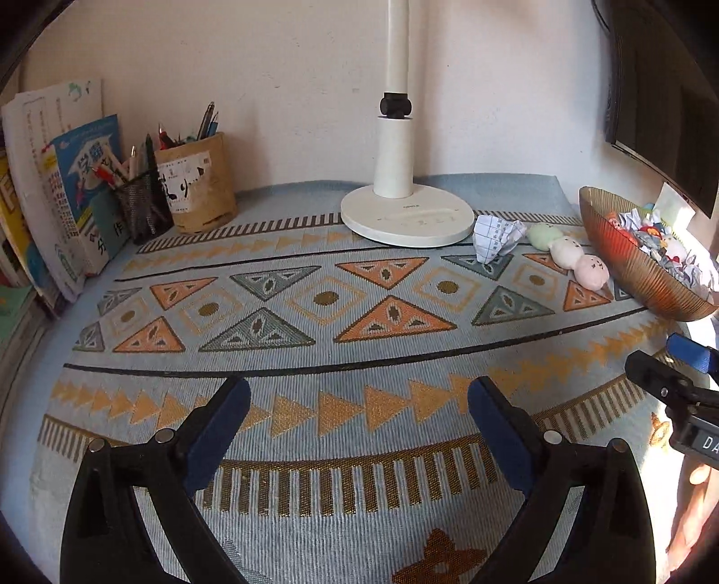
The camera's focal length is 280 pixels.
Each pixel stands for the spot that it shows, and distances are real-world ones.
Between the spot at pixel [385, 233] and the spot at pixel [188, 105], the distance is 34.1 cm.
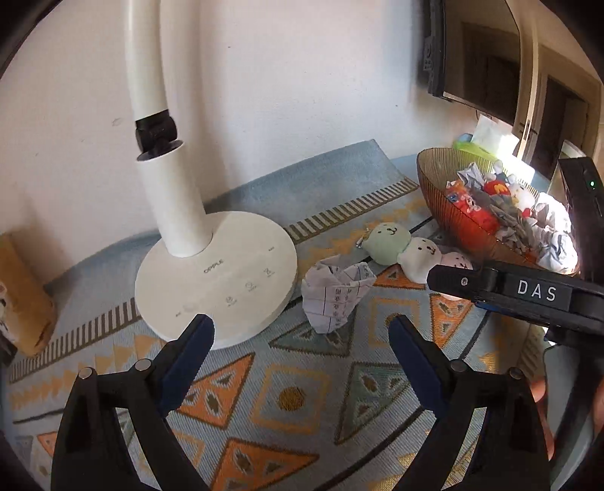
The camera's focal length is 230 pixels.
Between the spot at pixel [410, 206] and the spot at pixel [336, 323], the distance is 22.5 cm.
